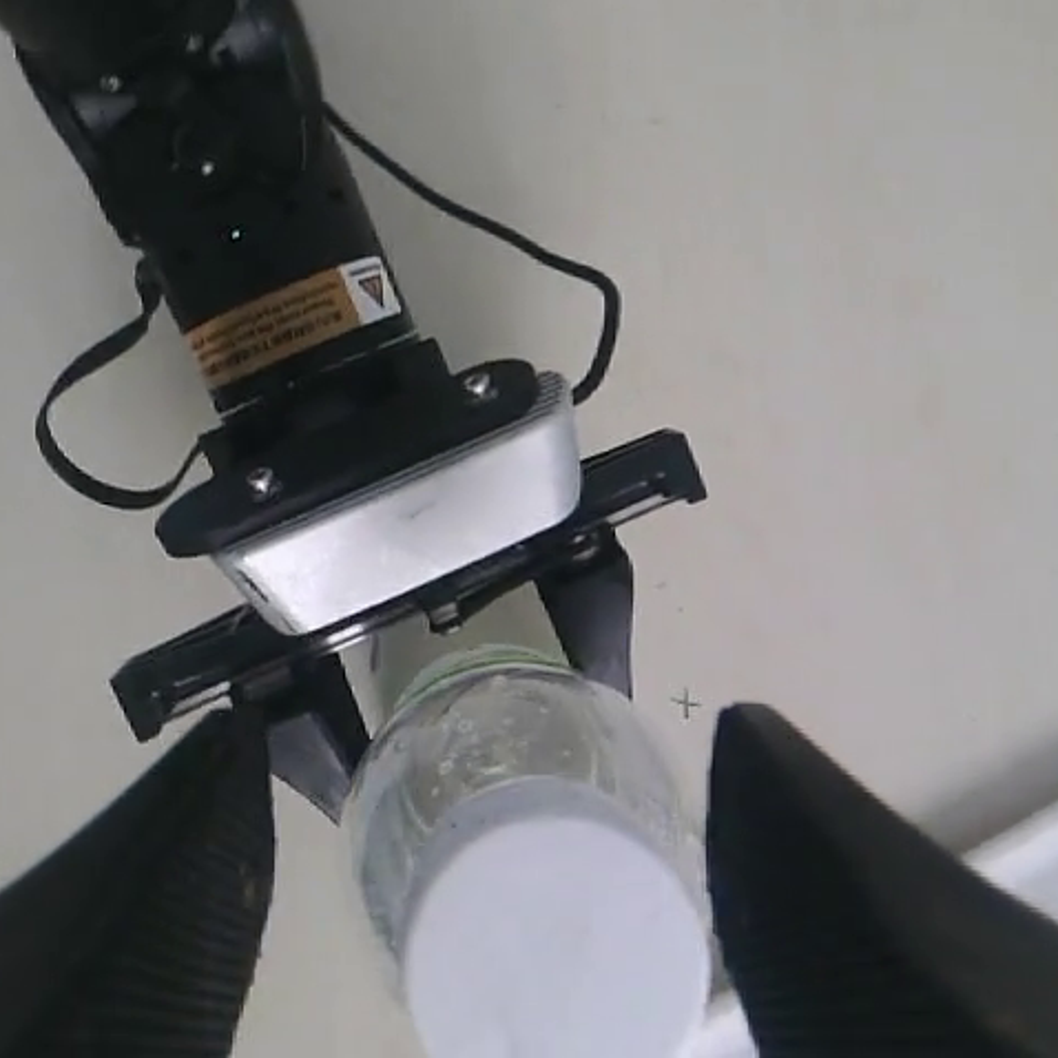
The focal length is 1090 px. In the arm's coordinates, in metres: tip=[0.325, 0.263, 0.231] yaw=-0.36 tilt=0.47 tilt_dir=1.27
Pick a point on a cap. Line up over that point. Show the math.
Cap: pixel (550, 937)
Going straight down, the gripper lands at: (494, 733)
Gap right in the image ≈ 0.007 m
Gap up in the image ≈ -0.020 m
Image right, in the arm's axes = (cos(yaw), sin(yaw)) = (cos(-0.36), sin(-0.36)) = (0.936, -0.352)
Image up, in the arm's axes = (-sin(yaw), cos(yaw)) = (0.352, 0.936)
Move = gap right × image right + gap up × image up = 0.007 × (0.936, -0.352) + (-0.020) × (0.352, 0.936) = (0.000, -0.021) m
Goal = tip + move = (0.325, 0.263) + (0.000, -0.021) = (0.325, 0.242) m
Length of the move = √(0.000² + (-0.021)²) = 0.021 m
Lined up to begin with (within 0.02 m)? 0.021 ≥ 0.02, so no
